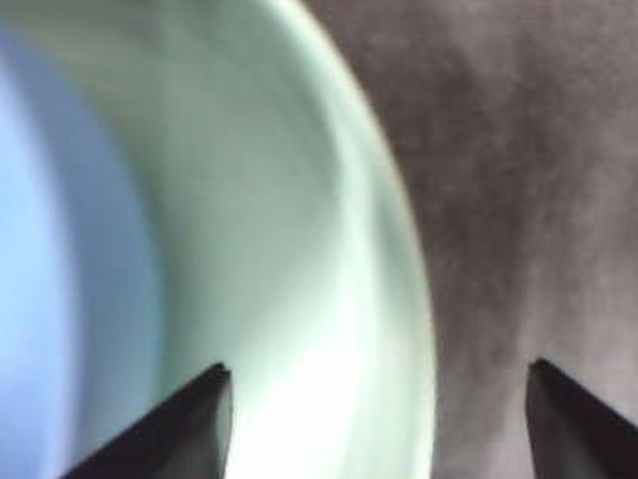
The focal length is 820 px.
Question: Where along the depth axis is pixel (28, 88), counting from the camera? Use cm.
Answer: 13.1 cm

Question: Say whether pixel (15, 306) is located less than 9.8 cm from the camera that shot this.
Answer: no

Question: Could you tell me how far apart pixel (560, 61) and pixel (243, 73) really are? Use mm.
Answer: 67 mm

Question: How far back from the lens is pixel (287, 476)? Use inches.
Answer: 6.8 in

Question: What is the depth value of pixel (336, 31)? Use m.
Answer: 0.169 m

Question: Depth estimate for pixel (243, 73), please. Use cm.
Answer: 17.6 cm

